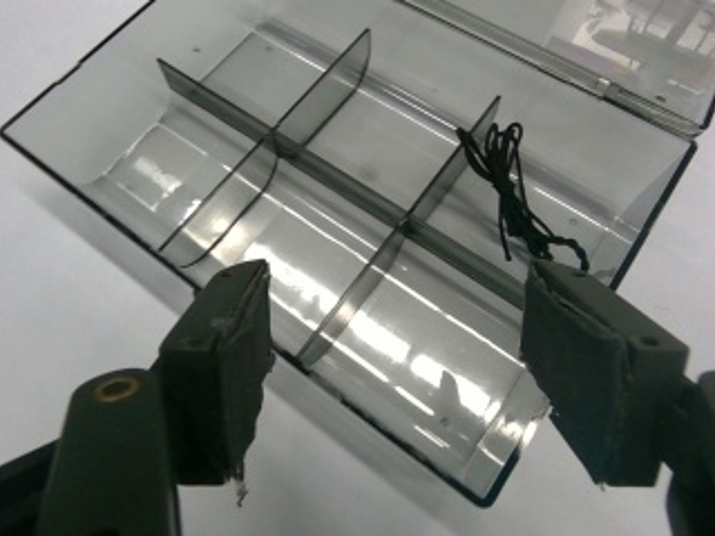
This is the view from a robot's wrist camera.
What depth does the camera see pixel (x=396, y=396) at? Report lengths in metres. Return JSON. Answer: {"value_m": 0.161}
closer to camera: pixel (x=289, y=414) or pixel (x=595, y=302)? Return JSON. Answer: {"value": "pixel (x=595, y=302)"}
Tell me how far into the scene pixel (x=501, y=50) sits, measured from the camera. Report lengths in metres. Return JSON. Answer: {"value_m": 0.192}
